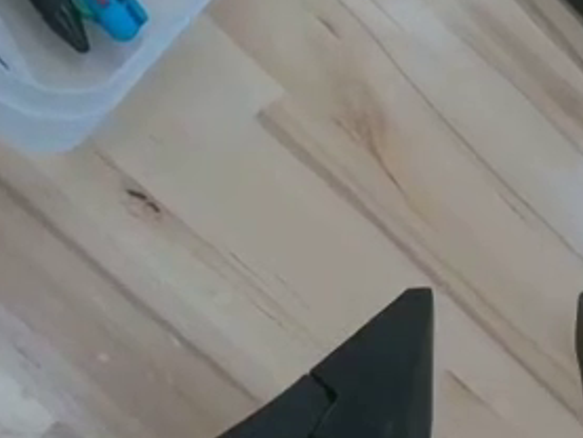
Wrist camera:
Quick one: depth of the surface at (436, 207)?
about 26.5 cm
Tell me the distance between the surface at (436, 207) and the surface at (533, 234).
about 5.1 cm
How far is the surface at (421, 352) away from the surface at (358, 266)?
about 15.2 cm
What's the range from the camera to the surface at (89, 314)?
about 19.3 cm
What's the range from the camera to the surface at (127, 156)?
about 22.0 cm
